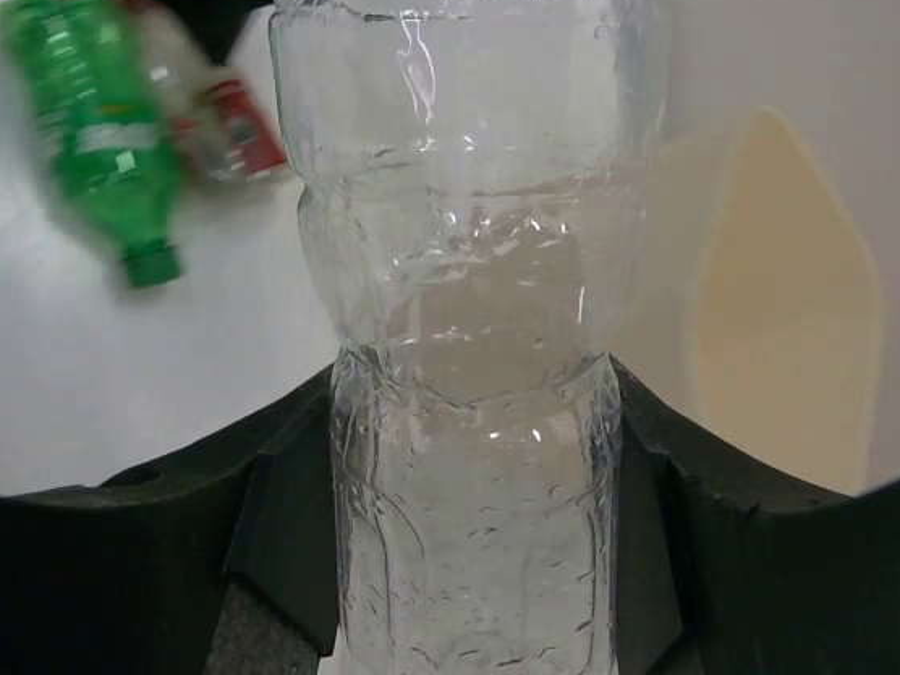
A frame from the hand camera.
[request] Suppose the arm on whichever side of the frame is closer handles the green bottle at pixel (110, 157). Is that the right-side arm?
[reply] No
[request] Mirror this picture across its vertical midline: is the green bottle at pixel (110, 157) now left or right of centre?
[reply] Right
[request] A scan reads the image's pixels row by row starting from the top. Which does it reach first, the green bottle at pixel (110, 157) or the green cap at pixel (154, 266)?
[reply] The green bottle
